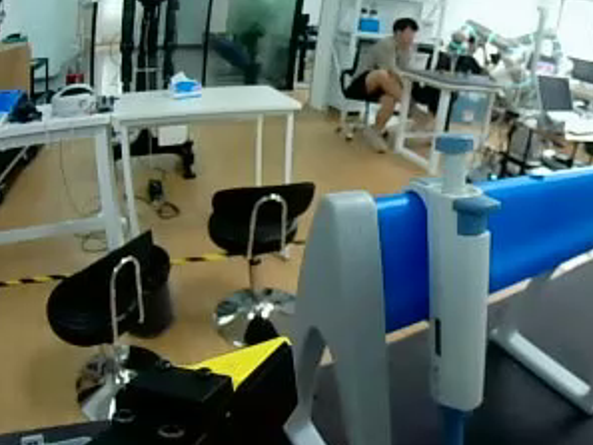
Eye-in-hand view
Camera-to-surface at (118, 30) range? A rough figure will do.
Roughly 480 cm.
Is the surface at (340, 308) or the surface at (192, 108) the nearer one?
The surface at (340, 308) is nearer.
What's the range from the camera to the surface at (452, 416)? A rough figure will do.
Looks like 21 cm.
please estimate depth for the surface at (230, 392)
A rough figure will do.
8 cm from the camera.
